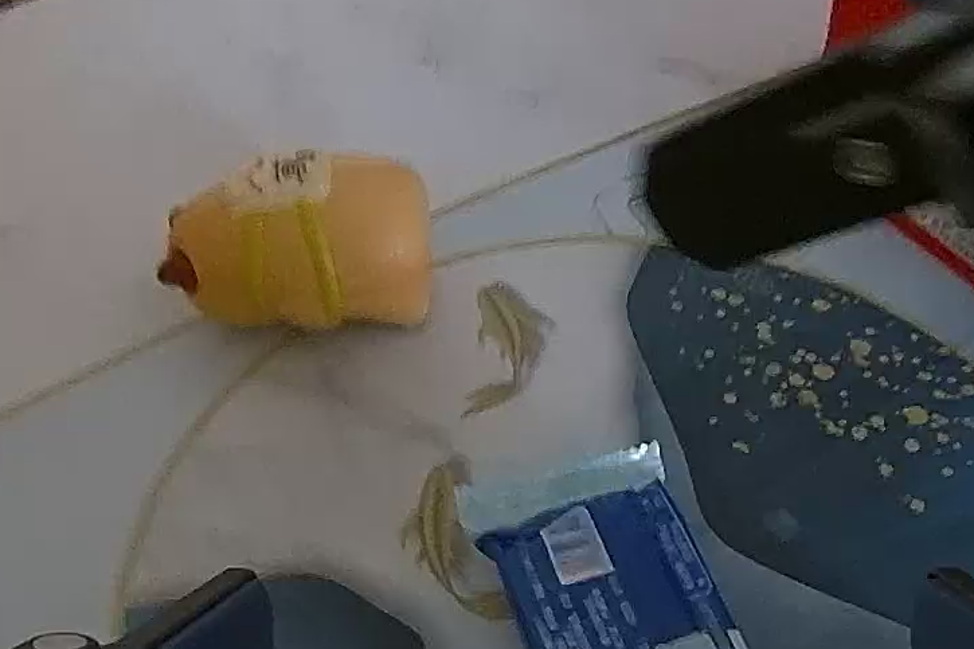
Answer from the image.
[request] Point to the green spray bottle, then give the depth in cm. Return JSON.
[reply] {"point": null, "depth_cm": null}
[request] Locate a blue snack packet with one point. Return JSON.
[reply] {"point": [640, 640]}
